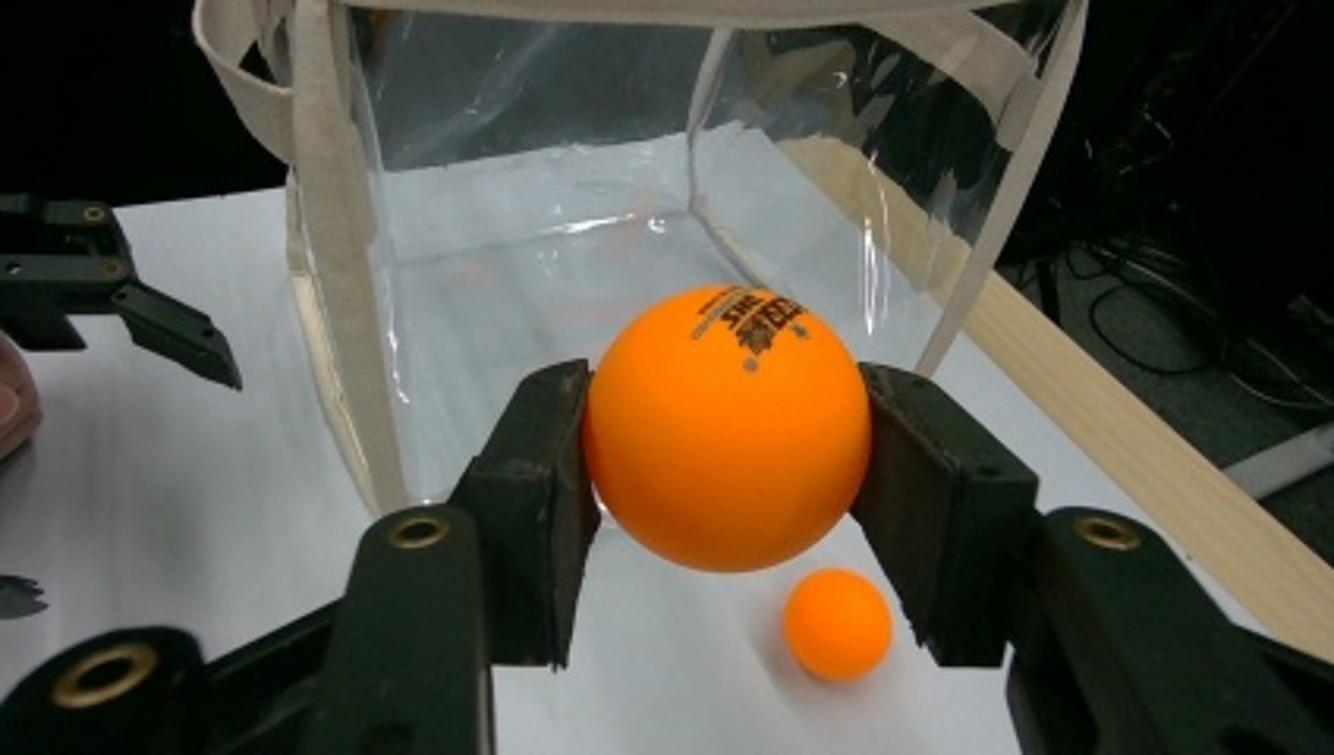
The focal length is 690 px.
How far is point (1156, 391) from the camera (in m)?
1.37
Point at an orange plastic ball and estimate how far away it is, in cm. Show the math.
Position in the image: (835, 615)
Edges: (838, 570), (838, 681)
Size in the image = 681 − 570 = 111 px
Real size ≈ 3.9 cm
Depth = focal length × real size ÷ size in the image = 690 × 3.9 ÷ 111 = 24.2 cm
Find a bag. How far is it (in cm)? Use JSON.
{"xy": [561, 158], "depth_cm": 46.3}
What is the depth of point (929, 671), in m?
0.27
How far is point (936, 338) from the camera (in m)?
0.30
